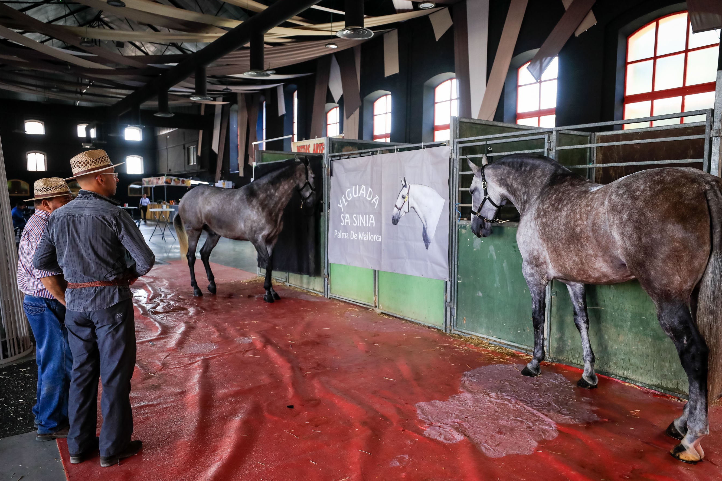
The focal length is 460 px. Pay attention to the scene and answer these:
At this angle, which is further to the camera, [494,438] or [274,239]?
[274,239]

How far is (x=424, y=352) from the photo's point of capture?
408 centimetres

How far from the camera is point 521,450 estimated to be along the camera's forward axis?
243cm

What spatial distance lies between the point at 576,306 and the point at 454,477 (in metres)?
1.82

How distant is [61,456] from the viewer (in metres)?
2.44

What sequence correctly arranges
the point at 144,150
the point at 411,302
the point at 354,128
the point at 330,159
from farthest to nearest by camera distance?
the point at 144,150, the point at 354,128, the point at 330,159, the point at 411,302

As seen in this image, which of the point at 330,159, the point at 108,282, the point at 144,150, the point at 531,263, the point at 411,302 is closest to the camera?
the point at 108,282

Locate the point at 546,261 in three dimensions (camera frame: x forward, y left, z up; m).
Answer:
(3.34, -1.35, -0.16)

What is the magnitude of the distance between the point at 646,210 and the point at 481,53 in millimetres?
6859

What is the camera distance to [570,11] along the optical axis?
702 centimetres

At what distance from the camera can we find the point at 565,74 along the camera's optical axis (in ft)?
23.9

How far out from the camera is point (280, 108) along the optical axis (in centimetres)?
1543

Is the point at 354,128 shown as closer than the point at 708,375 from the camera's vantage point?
No

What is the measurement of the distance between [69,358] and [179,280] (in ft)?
17.2

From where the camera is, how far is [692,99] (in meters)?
6.12

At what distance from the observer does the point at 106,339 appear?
2256 mm

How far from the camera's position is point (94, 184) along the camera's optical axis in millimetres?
2339

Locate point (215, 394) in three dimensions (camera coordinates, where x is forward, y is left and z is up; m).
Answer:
(3.25, 1.02, -1.07)

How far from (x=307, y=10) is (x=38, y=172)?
20191mm

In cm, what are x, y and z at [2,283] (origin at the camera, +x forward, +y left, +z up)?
(384, 292, -35)

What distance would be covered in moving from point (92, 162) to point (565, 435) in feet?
9.50

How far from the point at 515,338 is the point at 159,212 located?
59.5 feet

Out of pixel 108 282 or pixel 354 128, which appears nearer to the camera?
pixel 108 282
